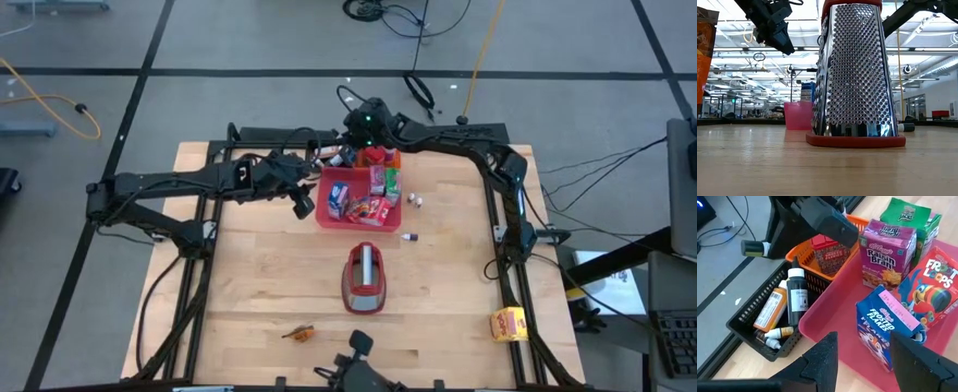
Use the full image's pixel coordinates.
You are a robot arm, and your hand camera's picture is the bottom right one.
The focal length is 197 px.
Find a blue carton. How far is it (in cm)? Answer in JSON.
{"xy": [882, 333], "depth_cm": 20.6}
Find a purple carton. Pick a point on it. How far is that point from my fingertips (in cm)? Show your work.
Where the fingertips would meet: pixel (862, 338), depth ≈ 11.0 cm
Purple carton: pixel (887, 246), depth ≈ 26.5 cm
Ahead = object depth - fingertip depth = 26.5 - 11.0 = 15.5 cm
Right of the fingertips ≈ 4.8 cm
Down from the fingertips ≈ -9.6 cm
Straight-line distance = sqrt(ahead^2 + right^2 + down^2) = sqrt(15.5^2 + 4.8^2 + (-9.6)^2) = 18.9 cm
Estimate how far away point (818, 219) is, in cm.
16.3
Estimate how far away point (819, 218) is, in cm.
16.3
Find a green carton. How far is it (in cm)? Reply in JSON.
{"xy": [910, 215], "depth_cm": 28.1}
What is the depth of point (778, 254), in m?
0.25
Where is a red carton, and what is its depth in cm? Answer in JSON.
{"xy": [937, 286], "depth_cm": 26.8}
